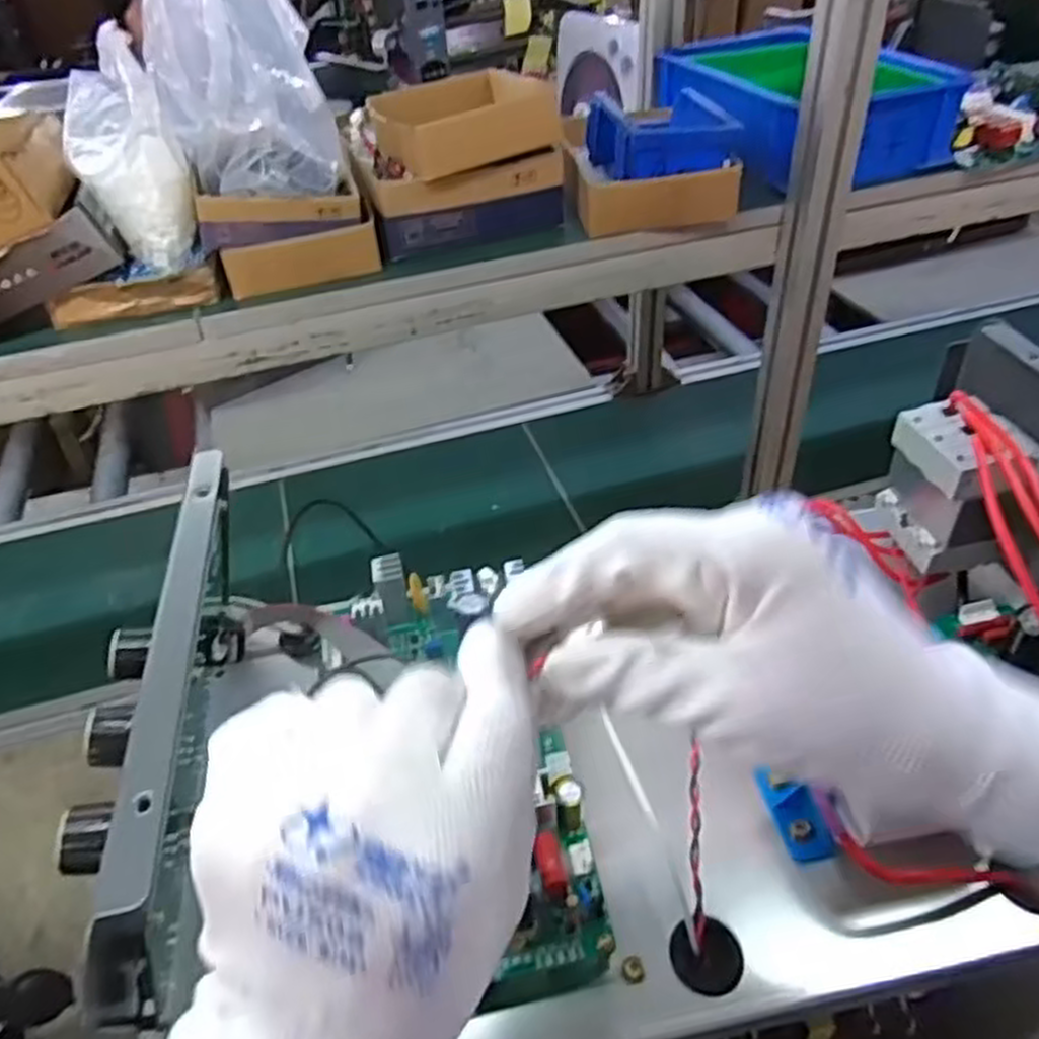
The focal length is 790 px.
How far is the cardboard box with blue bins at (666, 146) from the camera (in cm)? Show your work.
Edges: (567, 167), (742, 167)
Physical size ≈ 16.7 cm
Apparent size = 742 - 567 = 175 px
Depth = focal length * physical size / apparent size = 790 * 16.7 / 175 = 75.4 cm
